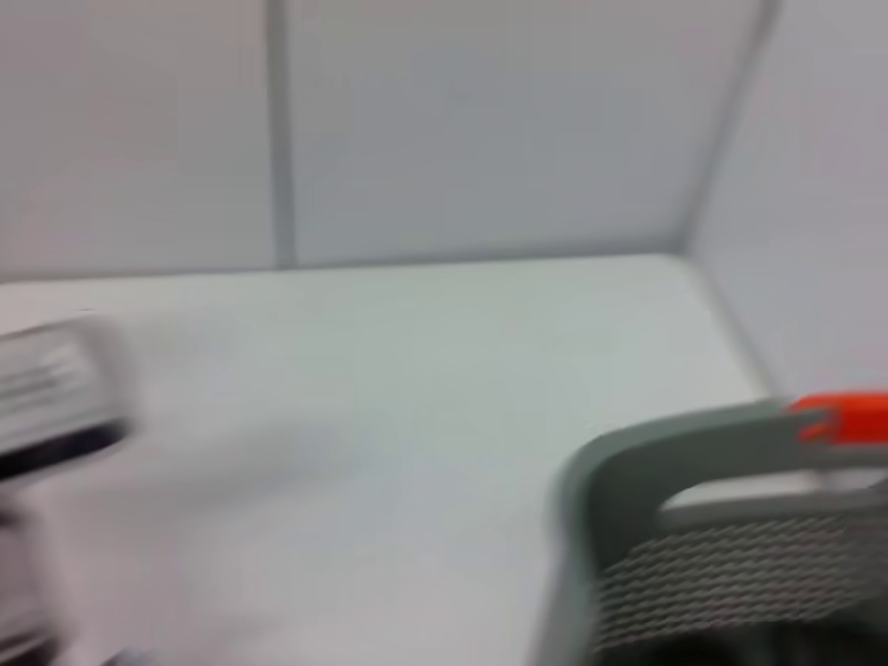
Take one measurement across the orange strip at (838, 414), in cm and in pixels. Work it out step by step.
True span ~ 2.1 cm
Opposite edges: (838, 393), (838, 443)
Span in the image = 443 - 393 = 50 px
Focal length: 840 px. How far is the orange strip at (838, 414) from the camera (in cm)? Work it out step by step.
Distance = focal length * true span / span in the image = 840 * 2.1 / 50 = 35.3 cm
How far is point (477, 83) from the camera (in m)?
0.595
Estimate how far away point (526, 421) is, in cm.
58.5
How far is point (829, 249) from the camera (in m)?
0.584
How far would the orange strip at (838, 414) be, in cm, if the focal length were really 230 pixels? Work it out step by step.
Distance = focal length * true span / span in the image = 230 * 2.1 / 50 = 9.7 cm
